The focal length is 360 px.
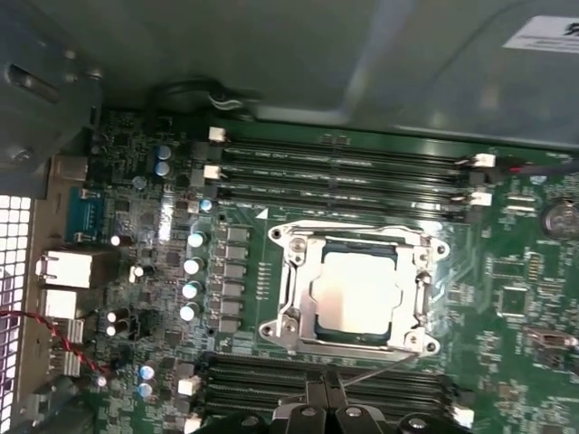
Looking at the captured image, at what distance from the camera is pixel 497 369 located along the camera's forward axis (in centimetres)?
20.4

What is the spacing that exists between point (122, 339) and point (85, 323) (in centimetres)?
2.3

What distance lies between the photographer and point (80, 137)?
0.20 metres

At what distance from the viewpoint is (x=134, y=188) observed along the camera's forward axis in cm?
20.6

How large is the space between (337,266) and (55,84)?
0.15 metres

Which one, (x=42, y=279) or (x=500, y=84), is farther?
(x=42, y=279)

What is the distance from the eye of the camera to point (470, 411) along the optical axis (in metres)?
0.18

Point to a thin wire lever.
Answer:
(384,366)

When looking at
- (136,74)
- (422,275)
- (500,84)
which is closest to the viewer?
(500,84)

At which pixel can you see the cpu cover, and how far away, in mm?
[296, 281], 199 mm

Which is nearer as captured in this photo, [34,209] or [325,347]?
[34,209]

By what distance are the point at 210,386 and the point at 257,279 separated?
0.07 metres

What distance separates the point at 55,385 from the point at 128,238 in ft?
0.28

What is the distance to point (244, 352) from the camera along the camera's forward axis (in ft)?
0.67

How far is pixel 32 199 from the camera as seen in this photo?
169 mm

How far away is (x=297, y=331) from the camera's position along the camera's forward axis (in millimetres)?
200

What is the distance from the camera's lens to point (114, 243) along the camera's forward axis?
0.637 ft

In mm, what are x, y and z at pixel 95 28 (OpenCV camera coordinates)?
(-67, -66, 122)

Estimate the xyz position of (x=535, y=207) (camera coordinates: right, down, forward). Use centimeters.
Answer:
(14.1, -0.8, 20.4)
